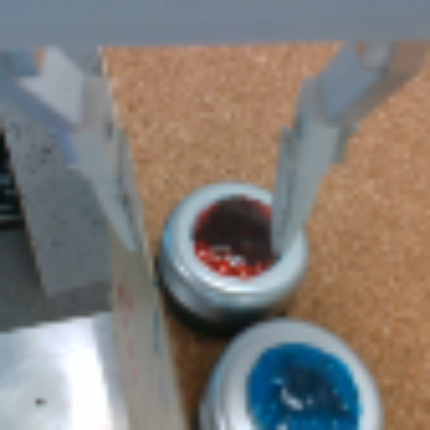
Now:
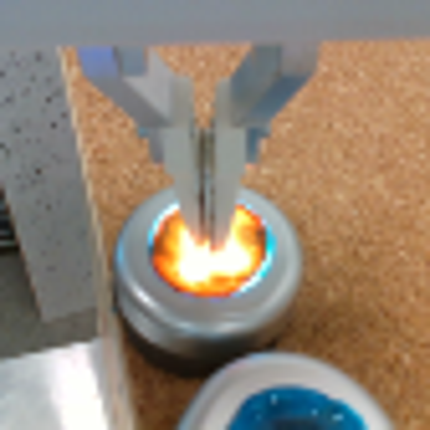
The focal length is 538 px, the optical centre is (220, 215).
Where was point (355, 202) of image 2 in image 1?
[351, 202]
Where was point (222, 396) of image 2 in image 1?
[247, 349]
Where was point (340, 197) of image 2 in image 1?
[338, 198]
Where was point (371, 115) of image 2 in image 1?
[366, 127]
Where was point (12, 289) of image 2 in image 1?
[16, 263]
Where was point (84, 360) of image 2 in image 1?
[95, 331]
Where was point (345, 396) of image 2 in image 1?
[335, 352]
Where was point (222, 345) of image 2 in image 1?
[245, 313]
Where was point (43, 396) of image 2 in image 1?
[58, 362]
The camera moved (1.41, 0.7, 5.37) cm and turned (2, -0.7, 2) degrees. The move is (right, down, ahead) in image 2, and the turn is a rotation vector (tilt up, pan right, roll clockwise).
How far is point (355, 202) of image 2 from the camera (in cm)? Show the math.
In image 1: (351, 202)
Lens distortion: small
Corrected for the turn = (351, 202) rotated by (-2, 0.7, -2) degrees = (358, 216)
Shift in y = 216 - 202 = 14 px
Pixels from centre = 216 - 215 = 1 px
Depth = (focal length · move down - pixels from centre · move ahead) / shift = (538 · 0.7 - 1 · 5.37) / 14 = (376.6 - 5.37) / 14 = 371.23 / 14 = 26.5 cm
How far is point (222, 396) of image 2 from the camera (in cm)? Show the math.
In image 1: (247, 349)
Lens distortion: small
Corrected for the turn = (247, 349) rotated by (-2, 0.7, -2) degrees = (259, 368)
Shift in x = 259 - 222 = 37 px
Pixels from centre = 259 - 220 = 39 px
Depth = (focal length · move right - pixels from centre · move ahead) / shift = (538 · 1.41 - 39 · 5.37) / 37 = (758.58 - 209.43) / 37 = 549.15 / 37 = 14.8 cm
